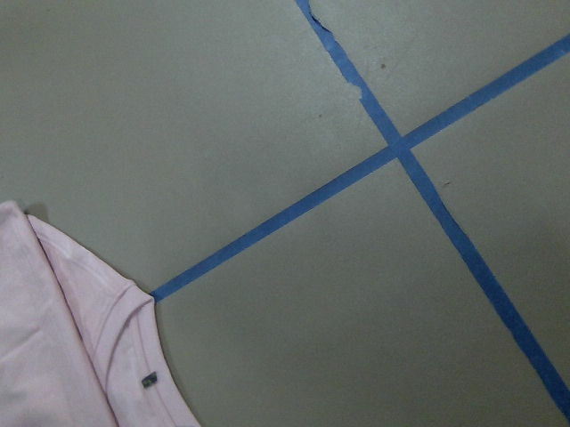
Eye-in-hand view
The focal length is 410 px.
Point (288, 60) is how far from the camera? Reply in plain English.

Roughly 317 millimeters.

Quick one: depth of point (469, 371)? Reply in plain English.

The depth is 239 millimeters.

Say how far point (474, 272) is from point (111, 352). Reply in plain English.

My estimate is 269 millimeters.

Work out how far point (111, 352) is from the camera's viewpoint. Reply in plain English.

Depth: 320 millimeters.

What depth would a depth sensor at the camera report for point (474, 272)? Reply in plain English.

Roughly 248 millimeters from the viewpoint.

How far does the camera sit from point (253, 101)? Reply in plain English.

320 millimeters, roughly.

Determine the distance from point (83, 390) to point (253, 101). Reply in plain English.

Close to 263 millimeters.

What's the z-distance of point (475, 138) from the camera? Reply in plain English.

Close to 262 millimeters.

